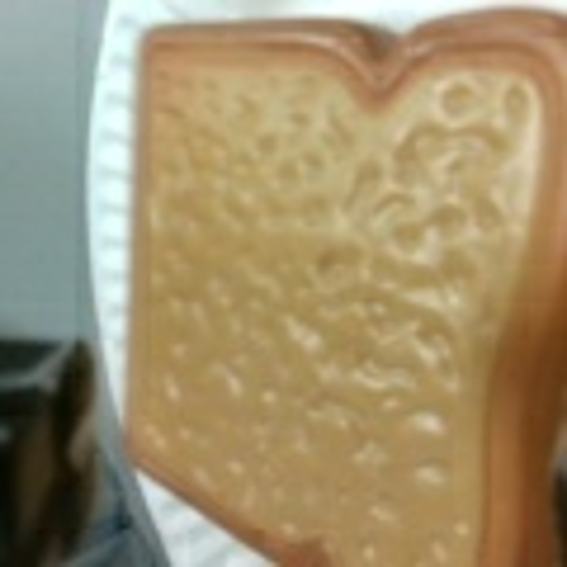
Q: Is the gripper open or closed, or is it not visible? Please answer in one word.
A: Unseen
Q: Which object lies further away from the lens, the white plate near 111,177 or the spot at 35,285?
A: The spot at 35,285 is further away.
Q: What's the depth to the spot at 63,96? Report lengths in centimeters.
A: 22.4 centimetres.
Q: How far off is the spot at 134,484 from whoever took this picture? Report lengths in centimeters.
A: I'd estimate 23.6 centimetres.
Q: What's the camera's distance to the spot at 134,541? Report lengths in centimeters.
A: 23.8 centimetres.
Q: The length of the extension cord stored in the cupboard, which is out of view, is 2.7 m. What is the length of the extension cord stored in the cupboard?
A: It is 2.7 m.
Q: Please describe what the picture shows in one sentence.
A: The picture shows a close view of an item resembling a slice of bread, with a tan, bumpy, glossy face and a brown crust-like edge, in front of a white object with a ridged rim.
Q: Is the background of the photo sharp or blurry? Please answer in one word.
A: Blurry
